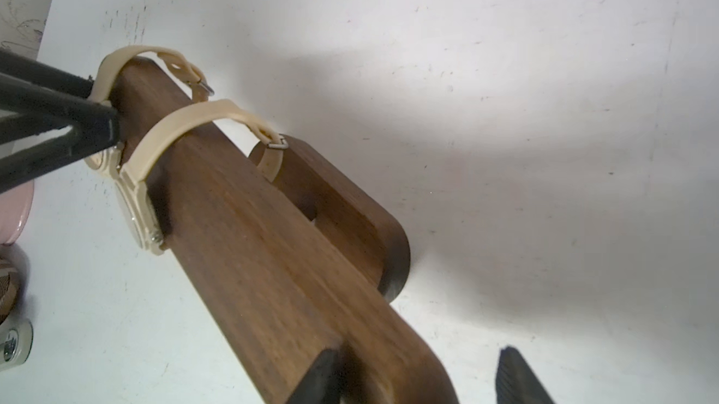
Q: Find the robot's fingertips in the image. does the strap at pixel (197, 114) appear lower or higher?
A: higher
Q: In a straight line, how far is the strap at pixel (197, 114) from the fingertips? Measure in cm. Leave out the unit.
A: 12.1
